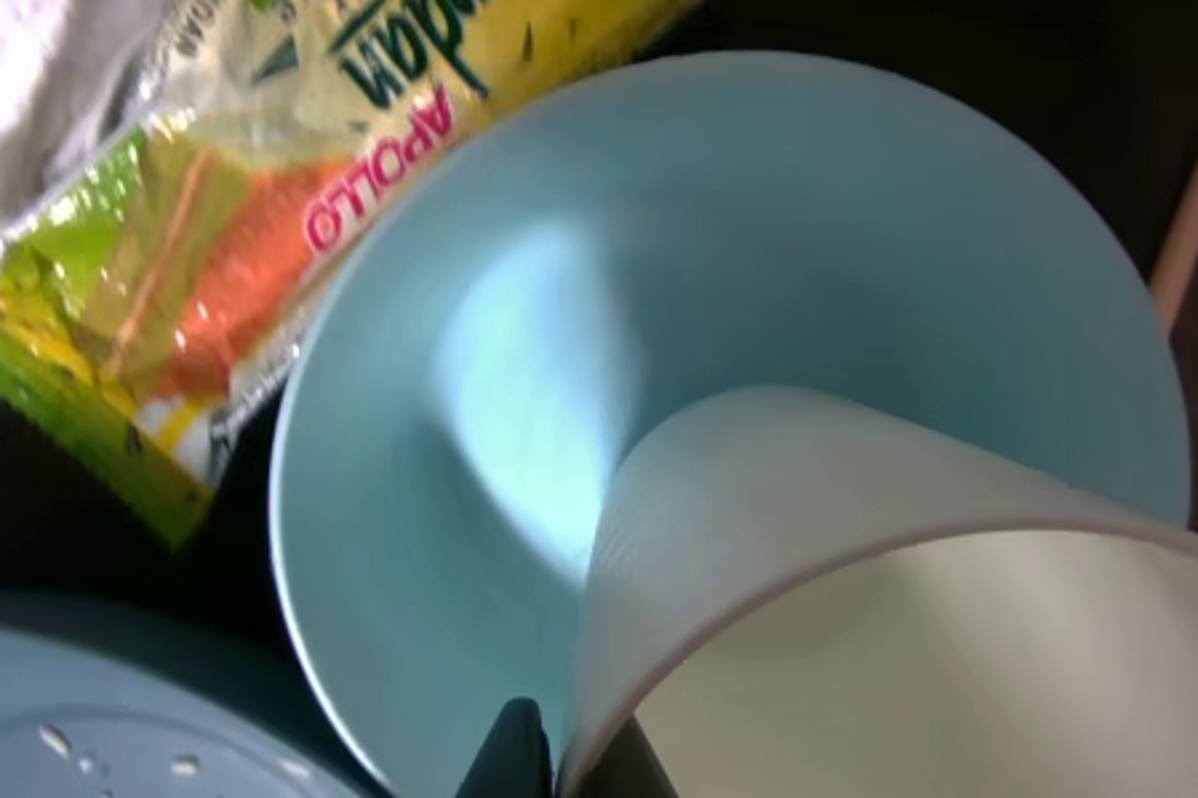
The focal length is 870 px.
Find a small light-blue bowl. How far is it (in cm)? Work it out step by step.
Position in the image: (748, 217)
Endpoints: (274, 547), (1094, 219)
Span in the image = √((1094 − 274)² + (547 − 219)²) = 883 px
True span ≈ 11.5 cm
Depth = focal length × true span ÷ span in the image = 870 × 11.5 ÷ 883 = 11.3 cm
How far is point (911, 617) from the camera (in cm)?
13.4
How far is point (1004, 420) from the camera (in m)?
0.120
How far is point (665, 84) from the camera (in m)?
0.107
